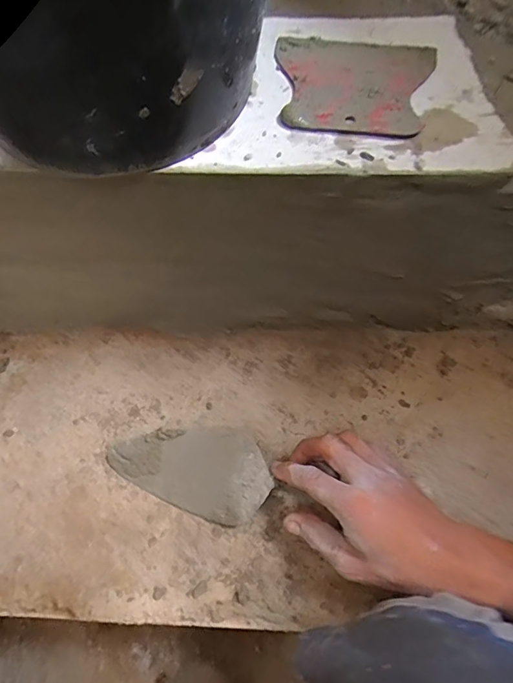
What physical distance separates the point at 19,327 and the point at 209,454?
27.5 cm

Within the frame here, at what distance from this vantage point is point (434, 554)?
0.32m

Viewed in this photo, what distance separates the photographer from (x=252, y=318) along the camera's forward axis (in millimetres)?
492

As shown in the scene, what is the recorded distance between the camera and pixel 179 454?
0.41 metres

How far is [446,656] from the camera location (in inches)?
9.49

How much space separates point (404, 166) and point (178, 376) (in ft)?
1.01

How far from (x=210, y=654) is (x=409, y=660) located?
0.38 m

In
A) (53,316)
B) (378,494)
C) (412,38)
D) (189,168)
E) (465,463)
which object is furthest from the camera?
(53,316)

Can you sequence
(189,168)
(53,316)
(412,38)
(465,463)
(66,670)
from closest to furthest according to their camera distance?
(189,168), (412,38), (465,463), (53,316), (66,670)

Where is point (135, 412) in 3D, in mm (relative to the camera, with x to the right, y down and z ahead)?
(-129, 76, 466)

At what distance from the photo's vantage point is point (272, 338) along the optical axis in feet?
1.66

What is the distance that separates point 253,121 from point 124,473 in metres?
0.34

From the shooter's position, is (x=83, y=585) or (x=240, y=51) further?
(x=83, y=585)

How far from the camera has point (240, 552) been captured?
408mm

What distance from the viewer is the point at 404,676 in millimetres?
239

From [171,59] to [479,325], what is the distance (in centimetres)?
41.2

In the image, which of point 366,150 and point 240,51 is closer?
point 240,51

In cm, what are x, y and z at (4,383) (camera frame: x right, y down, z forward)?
(-27.5, 4.6, 47.8)

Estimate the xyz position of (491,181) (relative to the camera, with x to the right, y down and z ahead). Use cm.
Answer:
(16.0, -10.9, 29.9)

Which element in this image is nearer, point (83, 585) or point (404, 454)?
point (83, 585)

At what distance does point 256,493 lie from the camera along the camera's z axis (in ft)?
1.31

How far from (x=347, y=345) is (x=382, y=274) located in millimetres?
109

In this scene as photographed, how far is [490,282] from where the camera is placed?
419 mm
